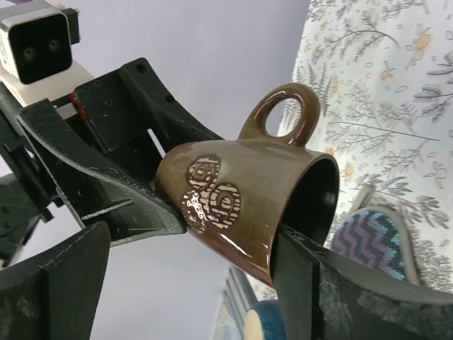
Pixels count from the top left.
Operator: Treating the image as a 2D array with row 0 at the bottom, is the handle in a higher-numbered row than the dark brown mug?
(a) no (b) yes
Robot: b
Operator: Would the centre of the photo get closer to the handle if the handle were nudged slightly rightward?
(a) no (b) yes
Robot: a
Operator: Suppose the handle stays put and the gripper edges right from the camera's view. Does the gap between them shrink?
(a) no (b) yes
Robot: b
